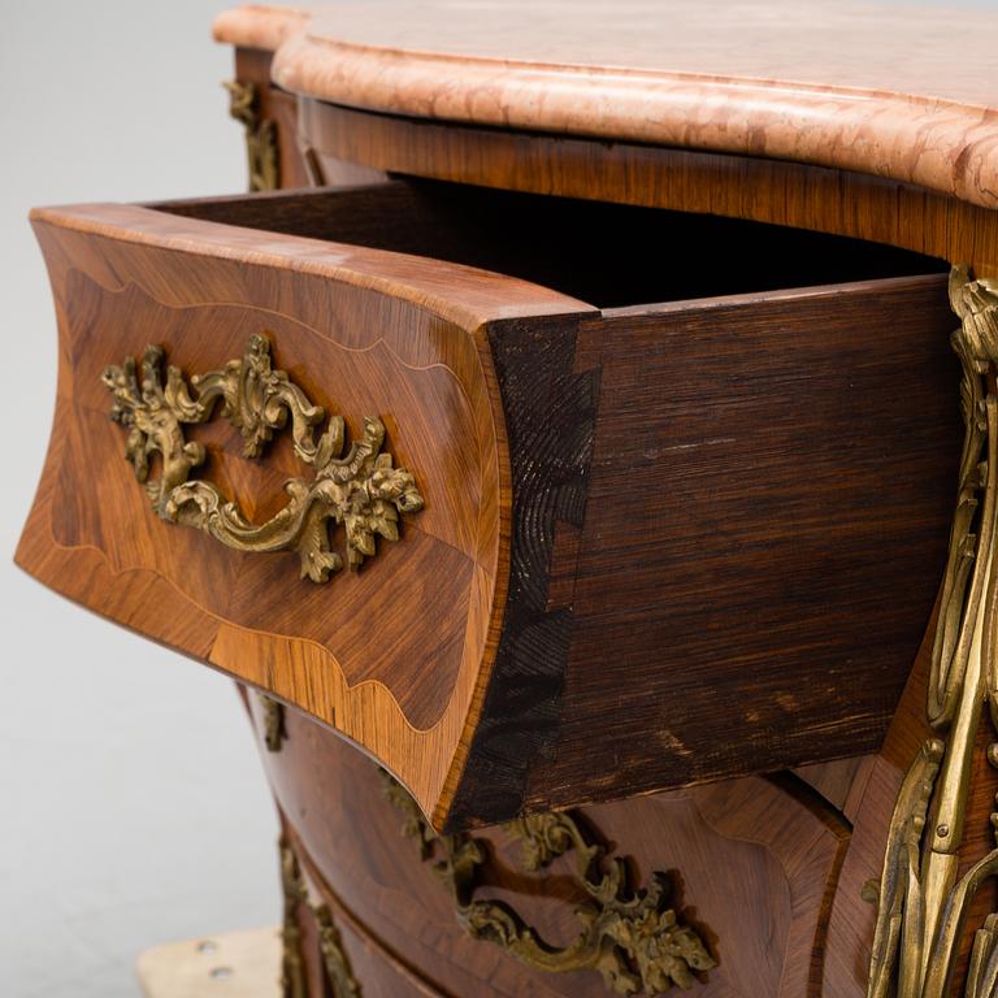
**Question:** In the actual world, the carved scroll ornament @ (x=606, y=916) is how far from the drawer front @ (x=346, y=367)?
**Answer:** 0.32 m.

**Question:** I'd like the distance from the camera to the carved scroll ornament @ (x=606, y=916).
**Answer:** 1.43 m.

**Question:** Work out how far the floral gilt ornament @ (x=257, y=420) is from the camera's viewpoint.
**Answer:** 1.36 m.

